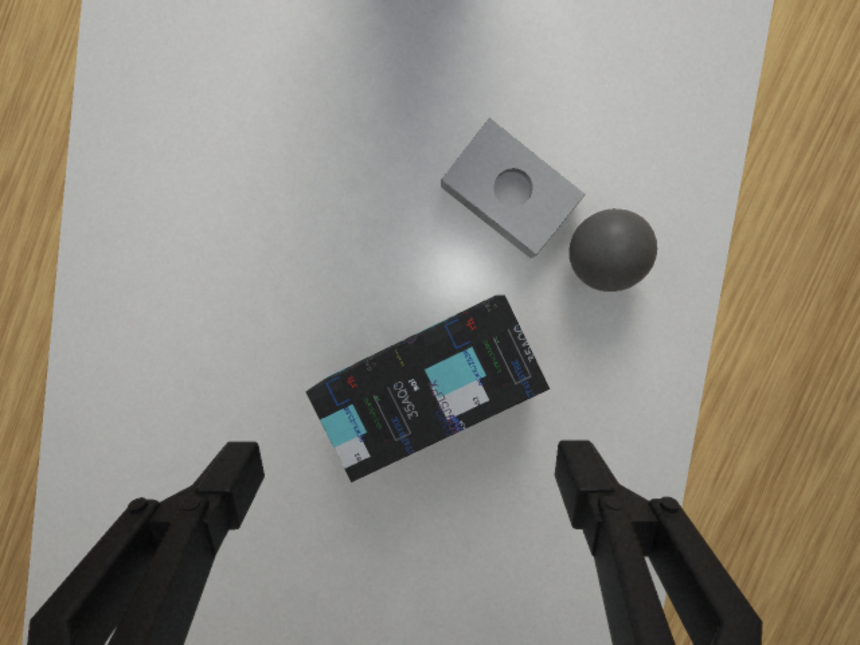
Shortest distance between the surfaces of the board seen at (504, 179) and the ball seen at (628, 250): 0.3 inches
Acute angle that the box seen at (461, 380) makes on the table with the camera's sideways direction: 26 deg
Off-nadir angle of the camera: 4 deg
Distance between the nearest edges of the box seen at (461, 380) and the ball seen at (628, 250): 1.5 inches
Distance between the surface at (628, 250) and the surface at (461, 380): 3.7 inches
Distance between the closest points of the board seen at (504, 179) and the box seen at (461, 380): 1.1 inches
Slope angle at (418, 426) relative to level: 0 deg
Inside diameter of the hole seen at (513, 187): 0.8 inches
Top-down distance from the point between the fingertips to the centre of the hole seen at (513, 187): 4.7 inches
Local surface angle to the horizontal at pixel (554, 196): 0 deg
